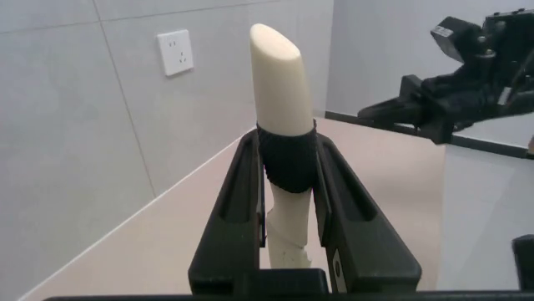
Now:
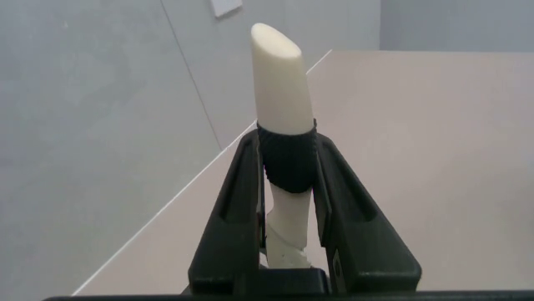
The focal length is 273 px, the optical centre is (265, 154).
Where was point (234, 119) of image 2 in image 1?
[173, 167]
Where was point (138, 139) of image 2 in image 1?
[65, 180]
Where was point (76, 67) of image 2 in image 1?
[9, 108]
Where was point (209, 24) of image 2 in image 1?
[159, 80]
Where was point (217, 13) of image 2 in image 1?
[168, 73]
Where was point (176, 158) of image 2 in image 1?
[104, 201]
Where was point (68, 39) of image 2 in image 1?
[6, 82]
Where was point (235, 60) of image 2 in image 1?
[181, 113]
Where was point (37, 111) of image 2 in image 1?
out of view
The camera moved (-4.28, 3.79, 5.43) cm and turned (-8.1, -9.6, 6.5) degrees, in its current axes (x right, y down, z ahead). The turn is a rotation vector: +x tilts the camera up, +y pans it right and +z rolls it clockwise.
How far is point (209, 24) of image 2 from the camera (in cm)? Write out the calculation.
Match in image 1: (159, 80)
Lens distortion: small
Without the rotation = (159, 80) rotated by (8.1, 9.6, -6.5) degrees = (196, 52)
Shift in y = 52 − 24 = 28 px
Pixels from centre = 52 − 154 = -102 px
Depth = (focal length × move down − pixels from centre × move ahead) / shift = (273 × 3.79 − (-102) × 5.43) / 28 = (1034.67 − (-553.86)) / 28 = 1588.53 / 28 = 56.7 cm
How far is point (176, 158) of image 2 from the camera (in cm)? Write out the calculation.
Match in image 1: (104, 201)
Lens distortion: small
Without the rotation = (104, 201) rotated by (8.1, 9.6, -6.5) degrees = (166, 174)
Shift in y = 174 − 158 = 16 px
Pixels from centre = 174 − 154 = 20 px
Depth = (focal length × move down − pixels from centre × move ahead) / shift = (273 × 3.79 − 20 × 5.43) / 16 = (1034.67 − 108.6) / 16 = 926.07 / 16 = 57.9 cm
